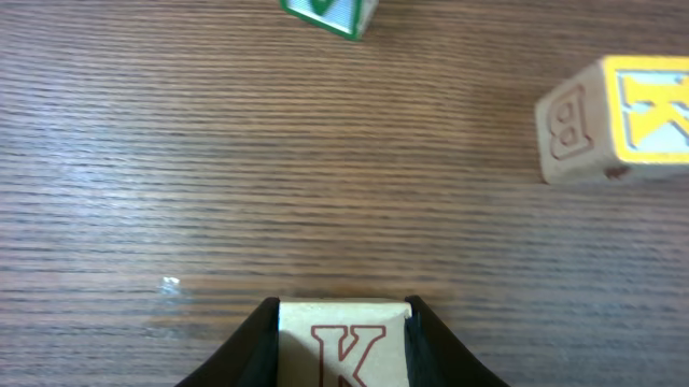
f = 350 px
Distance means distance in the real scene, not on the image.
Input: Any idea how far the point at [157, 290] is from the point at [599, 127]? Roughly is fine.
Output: Around 13cm, point to point.
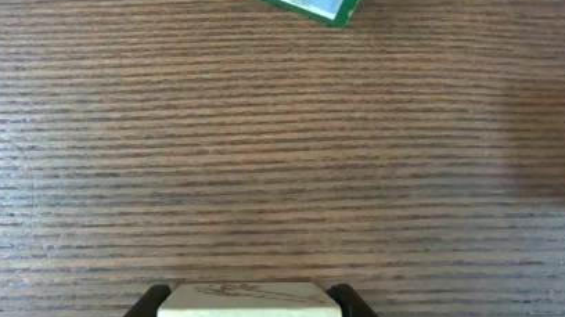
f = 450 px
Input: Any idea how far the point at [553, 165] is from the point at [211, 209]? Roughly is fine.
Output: Around 8cm, point to point.
